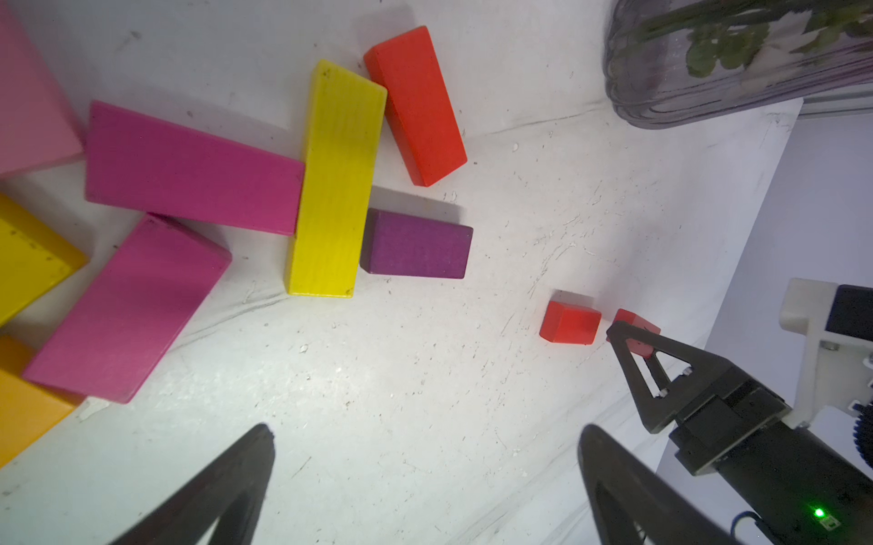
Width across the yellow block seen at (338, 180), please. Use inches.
Approx. 1.1 in

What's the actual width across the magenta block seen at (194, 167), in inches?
Approx. 1.1 in

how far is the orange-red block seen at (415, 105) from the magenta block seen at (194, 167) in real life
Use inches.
Approx. 3.5 in

